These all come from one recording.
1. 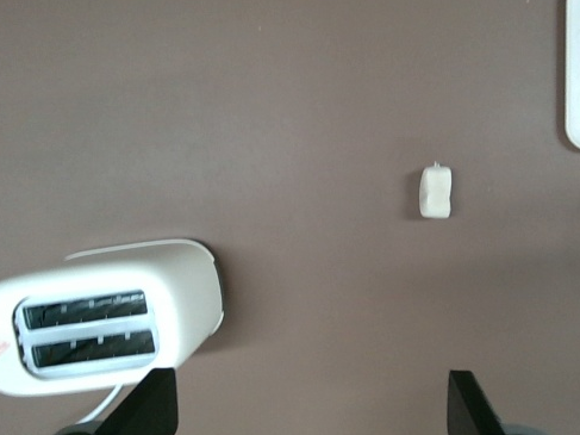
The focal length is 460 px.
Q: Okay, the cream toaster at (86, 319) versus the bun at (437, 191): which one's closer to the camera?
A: cream toaster
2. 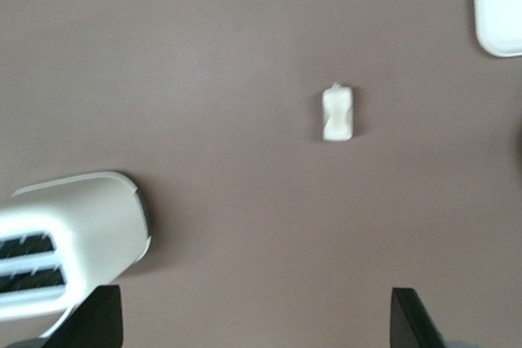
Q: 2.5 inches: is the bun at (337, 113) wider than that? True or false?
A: false
